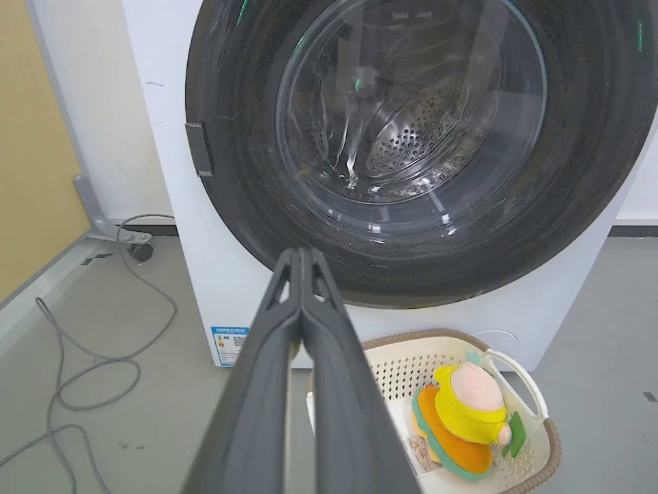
Tell me the distance from the viewpoint to the white washing machine near <208, 256>. Reply in plain English. The camera is 49.7 cm from the white washing machine near <208, 256>.
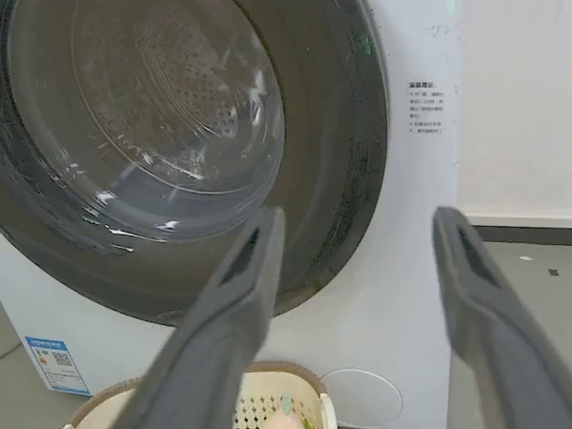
Tell me the distance from the viewpoint to the washing machine near <409, 235>. Reply in plain English. The camera is 45.7 cm from the washing machine near <409, 235>.
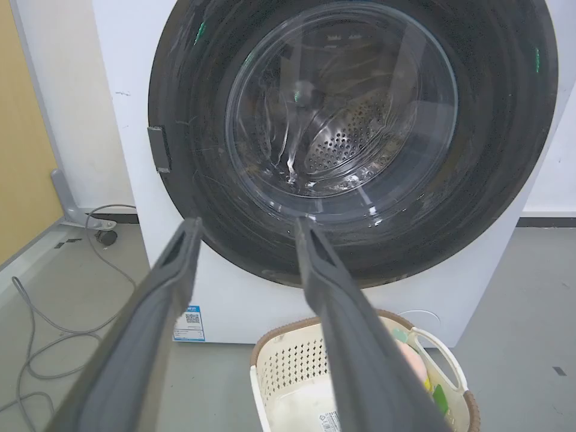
Tell me the distance from the viewpoint to the cream basket near <287, 378>. Reply in plain English. The camera is 56.3 cm from the cream basket near <287, 378>.
